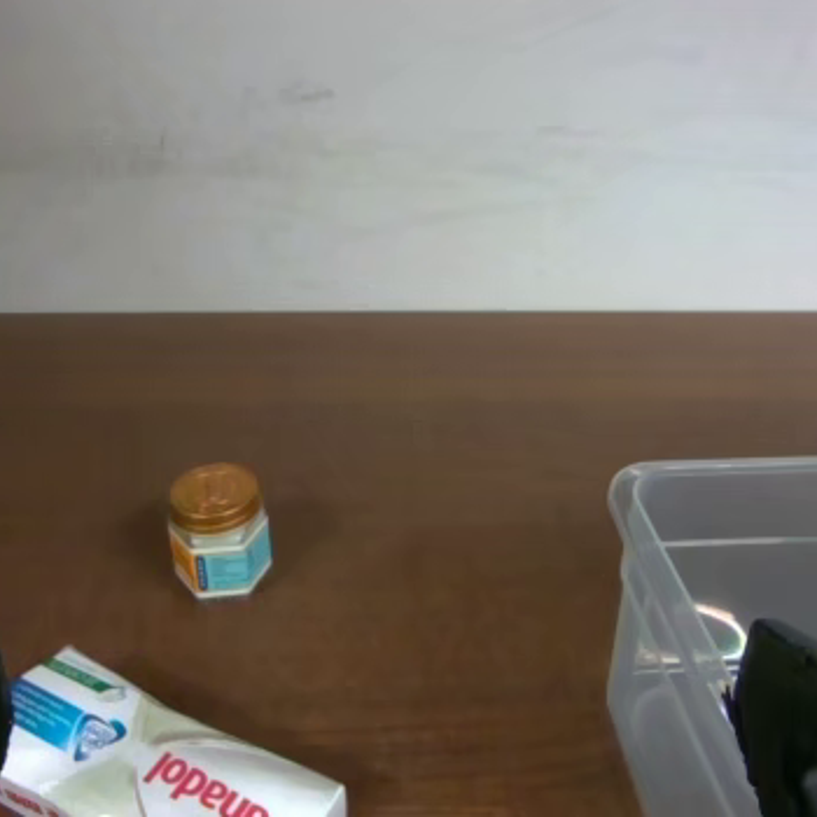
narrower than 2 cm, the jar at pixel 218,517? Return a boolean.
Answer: False
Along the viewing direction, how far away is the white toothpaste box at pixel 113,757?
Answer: 23.9 cm
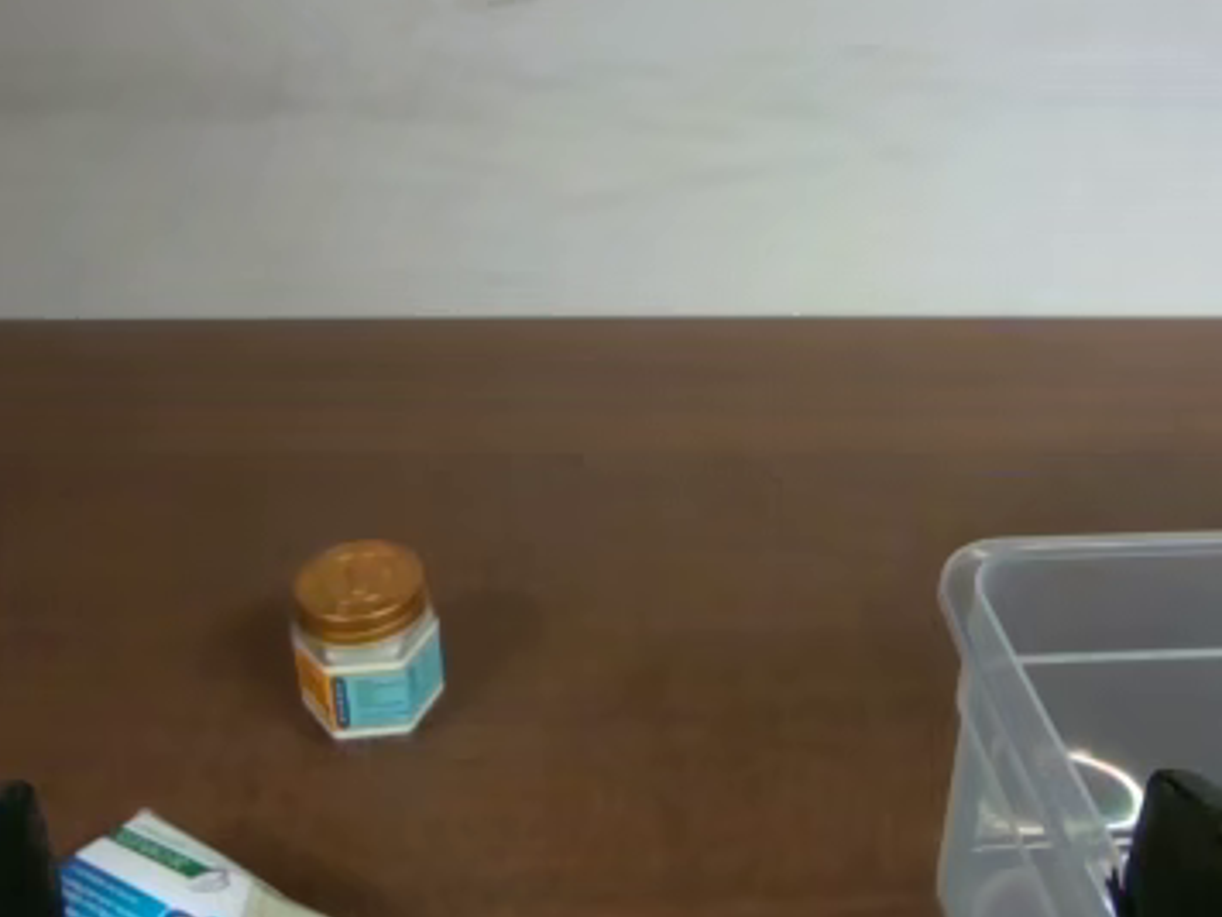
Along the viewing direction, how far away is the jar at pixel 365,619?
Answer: 32.4 cm
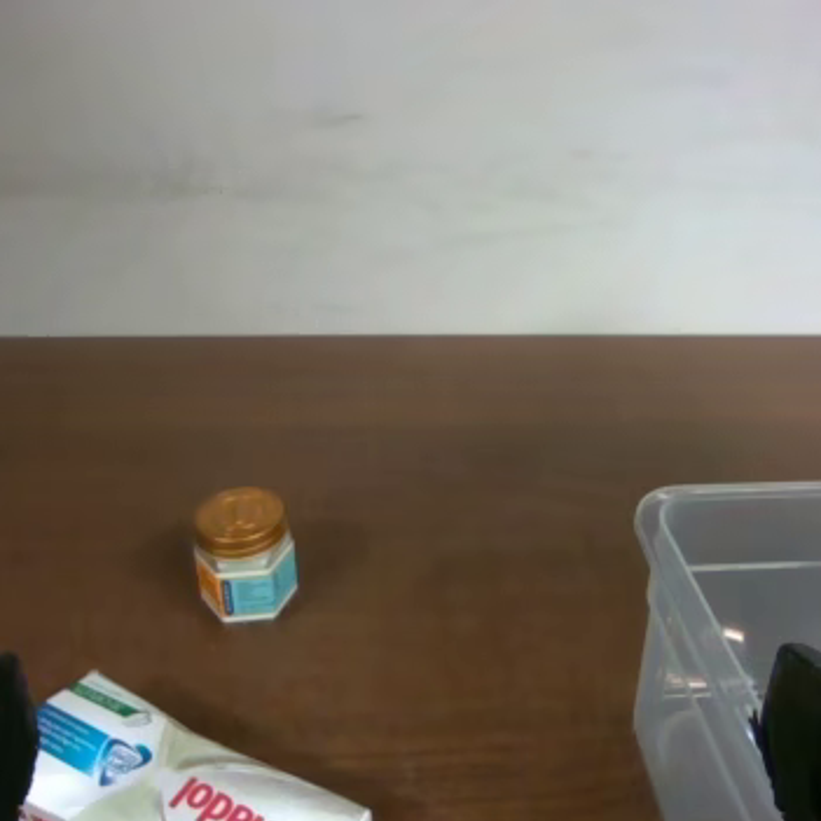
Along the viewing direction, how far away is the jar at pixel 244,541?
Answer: 32.4 cm
